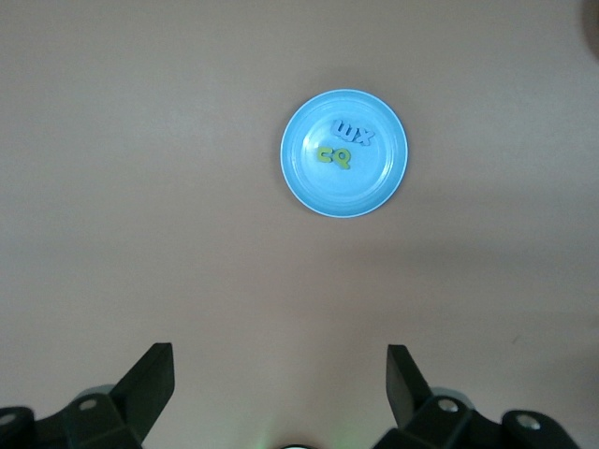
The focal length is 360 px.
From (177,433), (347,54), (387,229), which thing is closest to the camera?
(347,54)

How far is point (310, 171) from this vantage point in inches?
23.53

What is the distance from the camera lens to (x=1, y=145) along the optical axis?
2.021ft

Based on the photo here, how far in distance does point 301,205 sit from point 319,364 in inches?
11.78

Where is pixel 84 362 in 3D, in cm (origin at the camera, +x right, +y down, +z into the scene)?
(-42.0, 25.9, 69.4)

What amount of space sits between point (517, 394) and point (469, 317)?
18.3 centimetres

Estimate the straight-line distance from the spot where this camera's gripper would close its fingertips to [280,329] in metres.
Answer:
0.513

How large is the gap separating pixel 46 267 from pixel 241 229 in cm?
37.0

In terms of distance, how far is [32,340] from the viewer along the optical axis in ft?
2.259

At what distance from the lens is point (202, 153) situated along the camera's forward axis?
60.5 centimetres

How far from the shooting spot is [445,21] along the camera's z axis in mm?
548

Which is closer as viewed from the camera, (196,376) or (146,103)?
(146,103)

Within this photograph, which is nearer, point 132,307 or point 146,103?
point 146,103

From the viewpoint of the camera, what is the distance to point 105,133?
0.604 meters

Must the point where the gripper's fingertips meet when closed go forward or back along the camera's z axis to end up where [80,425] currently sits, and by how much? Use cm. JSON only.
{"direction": "back", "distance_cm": 6.9}

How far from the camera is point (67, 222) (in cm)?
63.8

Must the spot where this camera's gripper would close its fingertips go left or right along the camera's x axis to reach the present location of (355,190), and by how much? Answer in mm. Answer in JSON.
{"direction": "right", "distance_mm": 97}

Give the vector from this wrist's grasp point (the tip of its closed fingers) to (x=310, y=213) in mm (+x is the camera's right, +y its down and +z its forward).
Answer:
(23, -87, 453)

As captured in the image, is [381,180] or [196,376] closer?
[381,180]

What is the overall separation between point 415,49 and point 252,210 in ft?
1.197

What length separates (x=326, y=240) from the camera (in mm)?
625

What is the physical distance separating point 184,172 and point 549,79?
60.1cm

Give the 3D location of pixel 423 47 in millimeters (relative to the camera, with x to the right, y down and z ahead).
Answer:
(187, -281, 557)

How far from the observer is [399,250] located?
622mm

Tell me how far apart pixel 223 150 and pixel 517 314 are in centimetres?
58.5

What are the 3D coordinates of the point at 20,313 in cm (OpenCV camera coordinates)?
(-53.3, 16.1, 67.9)

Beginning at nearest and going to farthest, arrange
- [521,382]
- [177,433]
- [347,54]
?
[347,54]
[521,382]
[177,433]
